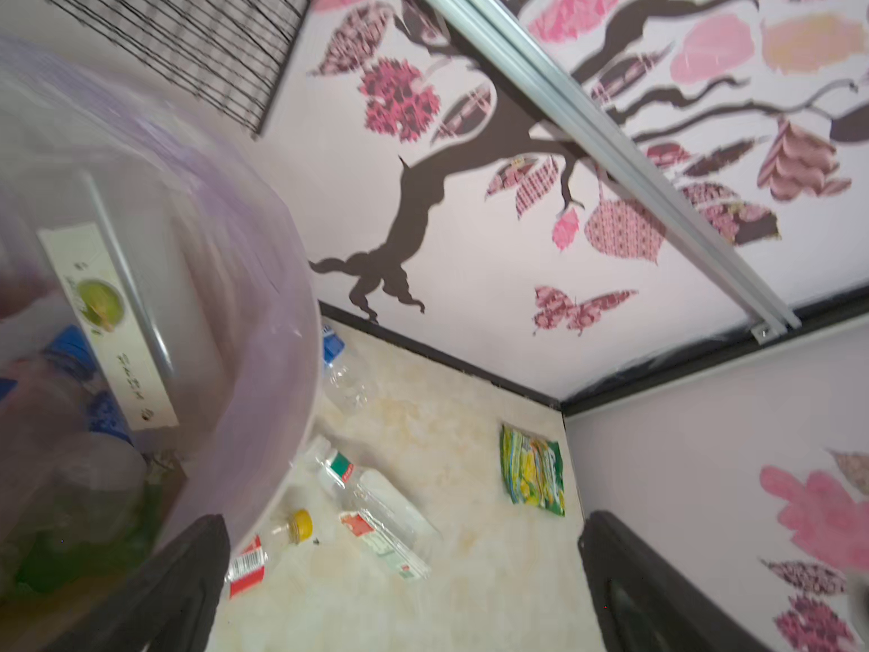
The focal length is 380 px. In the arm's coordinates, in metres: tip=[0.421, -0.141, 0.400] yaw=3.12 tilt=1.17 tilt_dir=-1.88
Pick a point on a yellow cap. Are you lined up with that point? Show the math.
Yellow cap: pixel (304, 526)
Spot straight below the gripper: (165, 593)
Error right in the picture ≈ 0.111 m
Error up in the picture ≈ 0.055 m
Picture right, in the arm's axes = (cos(yaw), sin(yaw)) = (cos(3.12), sin(3.12)) = (-1.000, 0.022)
Picture up, in the arm's axes = (-sin(yaw), cos(yaw)) = (-0.022, -1.000)
Move = error right × picture right + error up × picture up = 0.111 × (-1.000, 0.022) + 0.055 × (-0.022, -1.000) = (-0.112, -0.053) m
New position = tip + move = (0.421, -0.141) + (-0.112, -0.053) = (0.309, -0.194) m
Distance to move = √((-0.112)² + (-0.053)²) = 0.124 m
Lined up (within 0.02 m)? 0.124 ≥ 0.02, so no
